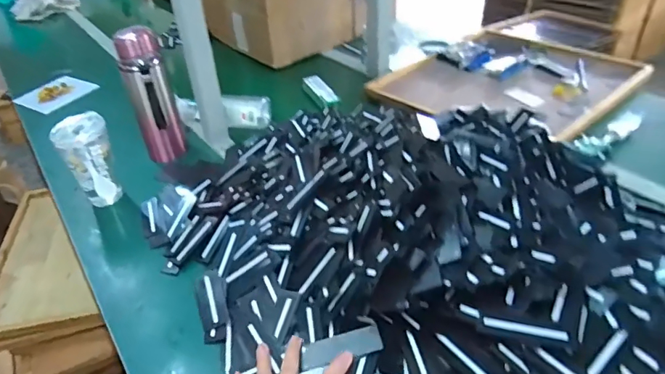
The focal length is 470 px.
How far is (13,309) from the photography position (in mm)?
992

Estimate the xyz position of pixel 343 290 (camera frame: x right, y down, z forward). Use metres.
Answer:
(0.011, 0.123, 0.573)

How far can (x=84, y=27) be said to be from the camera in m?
1.652

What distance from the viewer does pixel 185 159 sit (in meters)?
0.902

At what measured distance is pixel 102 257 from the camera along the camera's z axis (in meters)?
0.719

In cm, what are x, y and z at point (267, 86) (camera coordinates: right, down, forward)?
(-17.7, -27.1, 124.4)

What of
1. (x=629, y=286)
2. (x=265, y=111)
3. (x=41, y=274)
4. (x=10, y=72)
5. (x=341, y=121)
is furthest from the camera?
(x=10, y=72)

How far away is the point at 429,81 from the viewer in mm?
1087

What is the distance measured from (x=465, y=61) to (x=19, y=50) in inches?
74.66

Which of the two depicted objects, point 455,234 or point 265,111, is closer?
point 455,234

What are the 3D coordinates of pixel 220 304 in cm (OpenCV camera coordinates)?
(-14.9, 15.4, 61.5)

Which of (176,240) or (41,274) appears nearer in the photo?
(176,240)

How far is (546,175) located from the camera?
0.665 metres

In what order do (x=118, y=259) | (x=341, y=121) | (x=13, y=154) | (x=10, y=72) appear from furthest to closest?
1. (x=13, y=154)
2. (x=10, y=72)
3. (x=341, y=121)
4. (x=118, y=259)

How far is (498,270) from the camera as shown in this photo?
55.3 centimetres

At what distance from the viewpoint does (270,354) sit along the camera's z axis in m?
0.545

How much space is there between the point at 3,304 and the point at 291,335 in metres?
0.819

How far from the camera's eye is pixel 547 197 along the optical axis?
63.8 centimetres

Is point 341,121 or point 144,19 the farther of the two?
point 144,19

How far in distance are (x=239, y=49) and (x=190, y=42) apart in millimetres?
453

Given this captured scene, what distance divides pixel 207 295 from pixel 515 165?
0.452 metres

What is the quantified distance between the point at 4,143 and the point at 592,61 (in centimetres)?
257.8

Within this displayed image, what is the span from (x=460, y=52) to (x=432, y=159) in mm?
548
